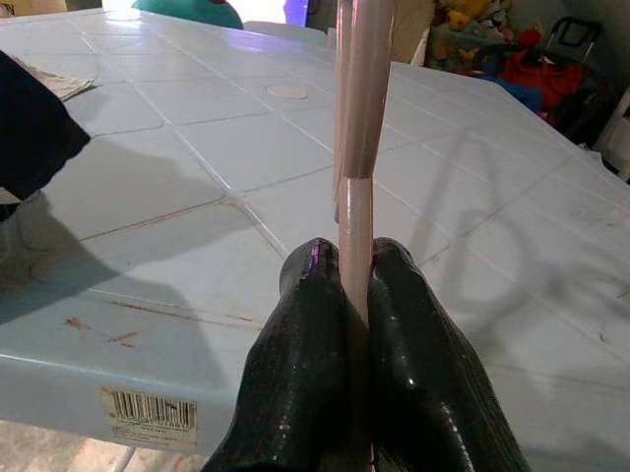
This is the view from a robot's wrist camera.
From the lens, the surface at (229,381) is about 141 mm away.
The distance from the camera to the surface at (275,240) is 212 mm.
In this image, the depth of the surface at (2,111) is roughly 129 mm.
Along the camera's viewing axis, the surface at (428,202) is 297 mm out.
